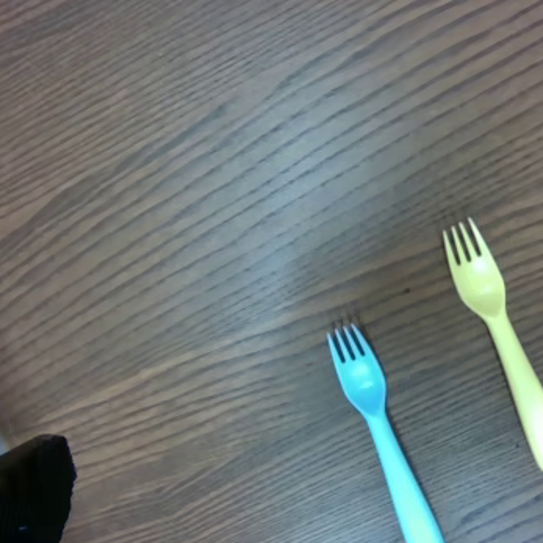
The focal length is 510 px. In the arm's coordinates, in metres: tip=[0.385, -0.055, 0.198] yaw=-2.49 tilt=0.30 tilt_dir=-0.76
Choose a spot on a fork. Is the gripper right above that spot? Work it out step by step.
Fork: pixel (478, 280)
Spot straight below the gripper: (325, 293)
Offset right in the picture ≈ 0.086 m
Offset up in the picture ≈ 0.010 m
Picture right, in the arm's axes = (cos(yaw), sin(yaw)) = (cos(-2.49), sin(-2.49)) = (-0.795, -0.606)
Picture up, in the arm's axes = (-sin(yaw), cos(yaw)) = (0.606, -0.795)
Move = offset right · picture right + offset up · picture up = 0.086 · (-0.795, -0.606) + 0.010 · (0.606, -0.795) = (-0.062, -0.060) m
Target = tip + move = (0.385, -0.055) + (-0.062, -0.060) = (0.323, -0.115) m
Length of the move = √((-0.062)² + (-0.060)²) = 0.086 m
Lined up (within 0.02 m)? 0.086 ≥ 0.02, so no
